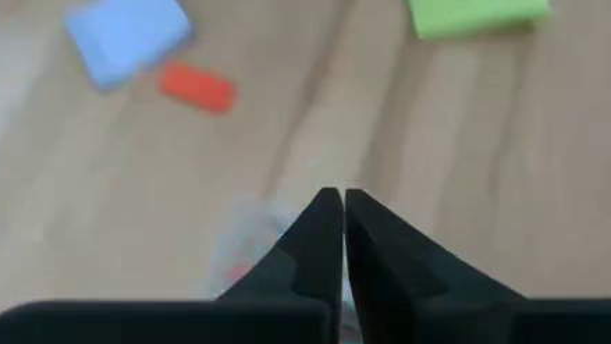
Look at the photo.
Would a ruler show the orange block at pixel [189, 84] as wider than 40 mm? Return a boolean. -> False
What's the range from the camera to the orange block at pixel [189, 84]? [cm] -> 28.7
